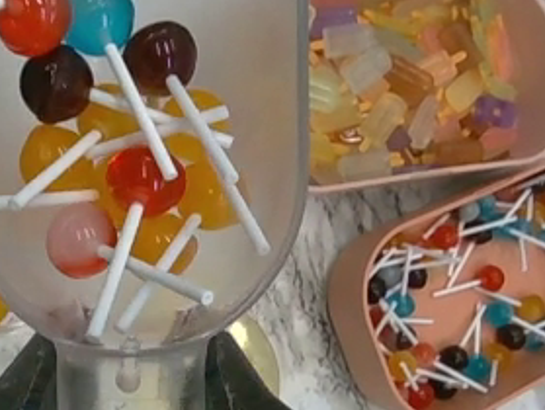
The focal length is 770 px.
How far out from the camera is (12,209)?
4.93 inches

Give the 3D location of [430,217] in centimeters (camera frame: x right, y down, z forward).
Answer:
(7.5, 0.7, 38.3)

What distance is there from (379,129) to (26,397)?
0.310 m

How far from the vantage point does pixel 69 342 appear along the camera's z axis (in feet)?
0.401

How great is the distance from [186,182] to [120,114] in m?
0.017

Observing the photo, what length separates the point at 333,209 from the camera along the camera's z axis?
1.348 ft

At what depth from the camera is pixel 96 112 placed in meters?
0.134

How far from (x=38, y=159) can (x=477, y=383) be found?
1.093 ft

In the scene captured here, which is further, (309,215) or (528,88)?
(528,88)

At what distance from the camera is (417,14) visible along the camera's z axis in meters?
0.415

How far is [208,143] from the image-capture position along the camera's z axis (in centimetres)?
13.0

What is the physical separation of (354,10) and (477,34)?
72 mm

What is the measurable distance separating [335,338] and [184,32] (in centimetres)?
28.8

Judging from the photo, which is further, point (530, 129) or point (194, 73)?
point (530, 129)

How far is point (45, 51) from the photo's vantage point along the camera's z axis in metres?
0.131

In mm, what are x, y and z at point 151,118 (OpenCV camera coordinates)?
(-21, -15, 132)

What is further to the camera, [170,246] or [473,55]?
[473,55]

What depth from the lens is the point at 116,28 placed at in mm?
134

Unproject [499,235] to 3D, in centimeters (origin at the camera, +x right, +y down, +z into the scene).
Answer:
(12.2, 1.7, 43.5)

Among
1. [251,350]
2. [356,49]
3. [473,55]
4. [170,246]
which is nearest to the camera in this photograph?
[170,246]

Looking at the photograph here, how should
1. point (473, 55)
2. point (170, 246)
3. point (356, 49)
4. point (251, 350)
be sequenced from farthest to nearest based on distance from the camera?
1. point (473, 55)
2. point (356, 49)
3. point (251, 350)
4. point (170, 246)

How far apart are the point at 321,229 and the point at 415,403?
10.1 cm

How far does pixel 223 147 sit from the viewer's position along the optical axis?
0.134 meters
